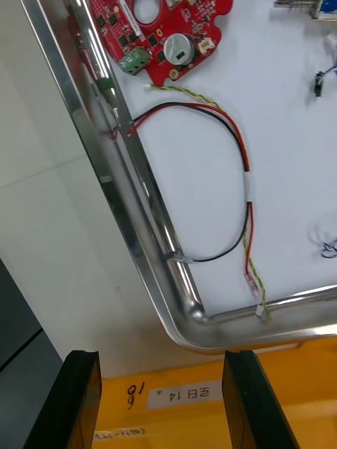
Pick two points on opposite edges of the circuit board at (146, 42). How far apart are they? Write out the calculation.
Actual size ≈ 7.7 cm
Opposite edges: (103, 42), (218, 42)
Size in the image = 218 − 103 = 115 px
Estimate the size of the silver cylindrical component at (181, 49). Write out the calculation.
Actual size ≈ 1.9 cm
Opposite edges: (163, 49), (194, 49)
Size in the image = 194 − 163 = 31 px
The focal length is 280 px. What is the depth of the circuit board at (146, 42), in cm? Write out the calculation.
Depth = focal length × actual size / size in the image = 280 × 7.7 / 115 = 18.7 cm
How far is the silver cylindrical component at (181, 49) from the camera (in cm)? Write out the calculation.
Depth = focal length × actual size / size in the image = 280 × 1.9 / 31 = 17.2 cm
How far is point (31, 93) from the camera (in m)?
0.207
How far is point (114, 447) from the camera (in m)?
0.244
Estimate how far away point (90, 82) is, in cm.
18.5
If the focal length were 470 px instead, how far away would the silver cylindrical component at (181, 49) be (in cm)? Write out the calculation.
Depth = focal length × actual size / size in the image = 470 × 1.9 / 31 = 28.8 cm
